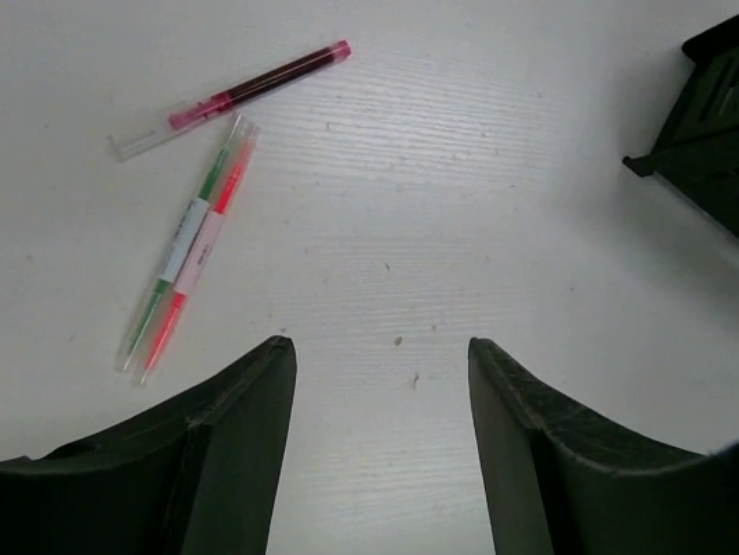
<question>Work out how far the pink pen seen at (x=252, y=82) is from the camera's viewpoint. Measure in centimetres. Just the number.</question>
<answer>30.9</answer>
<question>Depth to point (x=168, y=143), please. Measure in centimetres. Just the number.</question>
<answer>30.3</answer>
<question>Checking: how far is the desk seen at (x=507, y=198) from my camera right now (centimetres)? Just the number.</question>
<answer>35.2</answer>
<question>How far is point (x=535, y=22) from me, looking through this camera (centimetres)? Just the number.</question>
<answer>35.6</answer>
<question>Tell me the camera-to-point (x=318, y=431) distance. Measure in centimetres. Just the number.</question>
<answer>32.5</answer>
